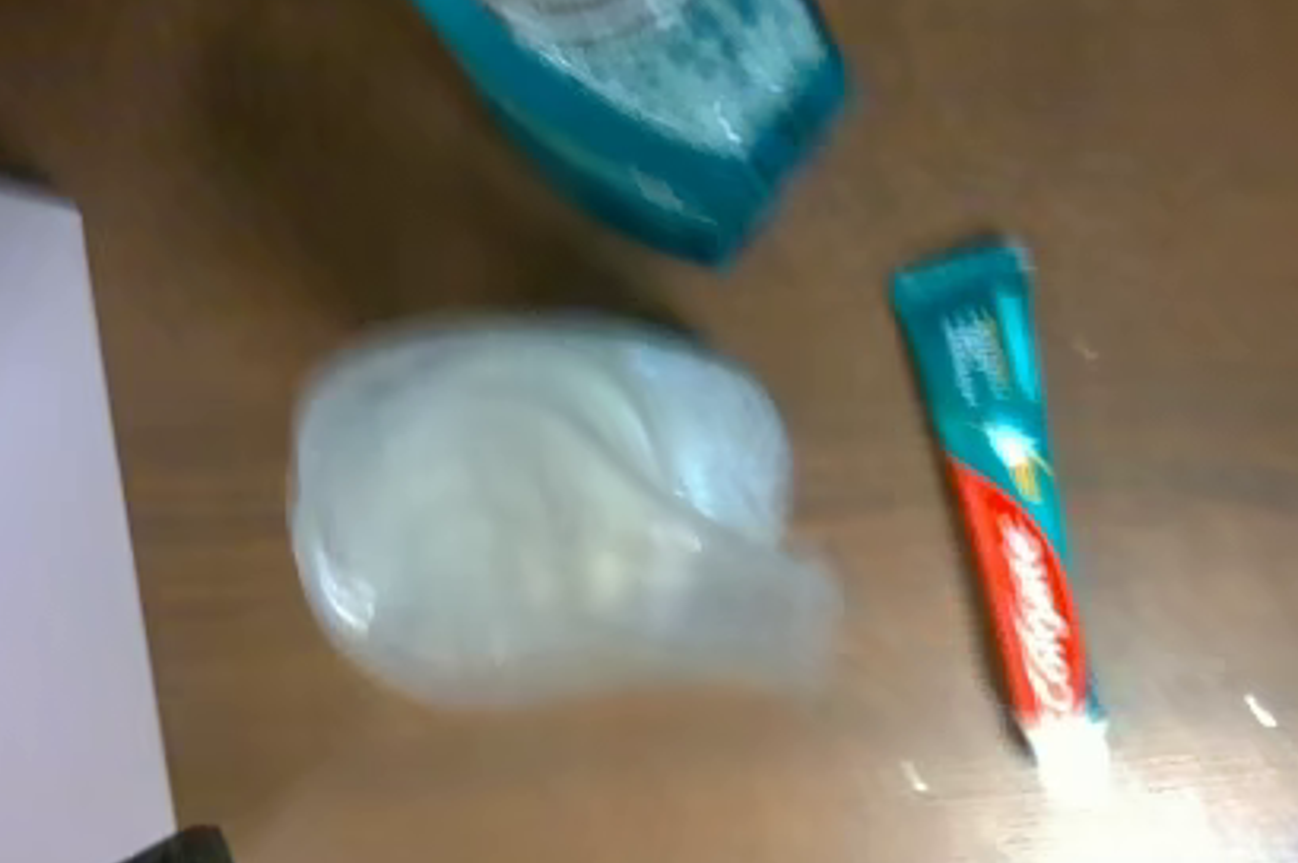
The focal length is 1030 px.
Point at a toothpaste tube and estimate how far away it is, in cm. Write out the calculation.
Pixel: (966, 290)
Opposite edges: (955, 253), (1039, 760)
Span in pixels = √((1039 − 955)² + (760 − 253)²) = 514 px
Real span ≈ 13.5 cm
Depth = focal length × real span / span in pixels = 1030 × 13.5 / 514 = 27.1 cm
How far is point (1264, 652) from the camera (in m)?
0.289
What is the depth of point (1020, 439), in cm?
25.7
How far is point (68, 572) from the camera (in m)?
0.235
